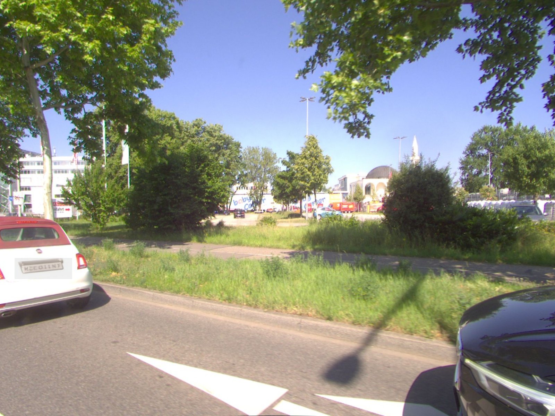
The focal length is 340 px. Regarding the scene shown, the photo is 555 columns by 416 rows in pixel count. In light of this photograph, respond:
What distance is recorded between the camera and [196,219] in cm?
1911

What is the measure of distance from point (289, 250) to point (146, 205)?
32.3ft

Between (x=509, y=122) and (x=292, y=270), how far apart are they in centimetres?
534

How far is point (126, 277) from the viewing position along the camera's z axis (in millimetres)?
7109

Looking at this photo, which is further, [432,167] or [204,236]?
[204,236]

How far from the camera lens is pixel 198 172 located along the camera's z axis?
1892 centimetres

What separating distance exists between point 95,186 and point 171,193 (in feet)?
29.7

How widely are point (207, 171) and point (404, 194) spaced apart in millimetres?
11037

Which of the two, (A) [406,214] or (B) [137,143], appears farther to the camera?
(B) [137,143]

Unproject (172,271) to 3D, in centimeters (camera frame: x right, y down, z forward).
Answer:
(-237, 140, 767)

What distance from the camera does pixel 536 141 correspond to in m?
26.8

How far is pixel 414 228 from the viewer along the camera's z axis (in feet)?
43.4

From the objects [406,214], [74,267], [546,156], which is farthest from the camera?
[546,156]

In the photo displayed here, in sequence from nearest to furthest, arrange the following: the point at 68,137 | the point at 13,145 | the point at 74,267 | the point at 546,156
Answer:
1. the point at 74,267
2. the point at 68,137
3. the point at 13,145
4. the point at 546,156

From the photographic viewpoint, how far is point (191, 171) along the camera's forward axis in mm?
18837

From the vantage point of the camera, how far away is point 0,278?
4.41 m

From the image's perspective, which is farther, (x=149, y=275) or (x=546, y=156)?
(x=546, y=156)

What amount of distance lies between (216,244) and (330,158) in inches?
451

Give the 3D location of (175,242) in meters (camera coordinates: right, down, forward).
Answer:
(-4.98, 1.63, 16.53)

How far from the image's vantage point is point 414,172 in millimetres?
13096

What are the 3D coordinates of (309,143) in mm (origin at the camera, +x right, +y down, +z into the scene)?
(2215, -4341, 23883)

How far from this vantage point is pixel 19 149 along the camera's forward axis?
779 inches

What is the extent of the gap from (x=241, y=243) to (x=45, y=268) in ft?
34.2
